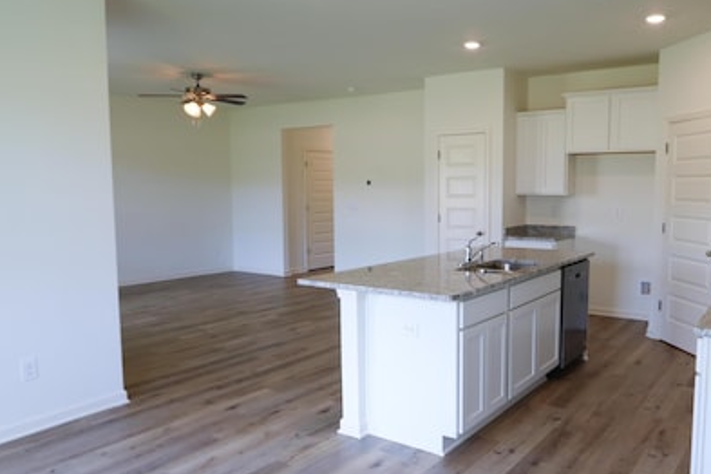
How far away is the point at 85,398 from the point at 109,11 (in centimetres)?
271

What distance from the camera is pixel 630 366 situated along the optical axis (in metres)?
4.29

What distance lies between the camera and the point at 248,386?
4.24 meters

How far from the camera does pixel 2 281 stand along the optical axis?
344 cm

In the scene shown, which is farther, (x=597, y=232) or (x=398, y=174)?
(x=398, y=174)

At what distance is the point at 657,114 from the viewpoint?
5.04 m

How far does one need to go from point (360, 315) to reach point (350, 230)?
5.20 m

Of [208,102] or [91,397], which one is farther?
[208,102]

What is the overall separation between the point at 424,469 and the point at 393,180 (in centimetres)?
534

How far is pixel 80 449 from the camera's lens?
3.35m

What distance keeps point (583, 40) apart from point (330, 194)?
5.72m

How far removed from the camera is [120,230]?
827 centimetres

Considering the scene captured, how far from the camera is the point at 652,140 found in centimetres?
521

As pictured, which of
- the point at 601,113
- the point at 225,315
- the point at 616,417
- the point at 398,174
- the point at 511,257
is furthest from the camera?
the point at 398,174

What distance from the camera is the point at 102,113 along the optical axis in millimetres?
3777

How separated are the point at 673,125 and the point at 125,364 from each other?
16.8ft

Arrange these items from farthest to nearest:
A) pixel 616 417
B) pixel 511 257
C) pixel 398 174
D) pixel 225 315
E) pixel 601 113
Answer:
1. pixel 398 174
2. pixel 225 315
3. pixel 601 113
4. pixel 511 257
5. pixel 616 417

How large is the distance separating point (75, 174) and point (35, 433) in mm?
1529

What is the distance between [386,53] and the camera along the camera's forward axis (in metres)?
5.40

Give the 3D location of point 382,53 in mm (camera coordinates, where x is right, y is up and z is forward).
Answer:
(280, 1762, 5412)

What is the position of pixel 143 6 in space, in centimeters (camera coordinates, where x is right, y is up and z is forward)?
(-147, 164, 424)

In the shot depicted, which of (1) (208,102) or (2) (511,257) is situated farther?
(1) (208,102)

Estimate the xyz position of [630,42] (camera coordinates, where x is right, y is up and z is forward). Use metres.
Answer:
(2.42, 1.71, 4.68)
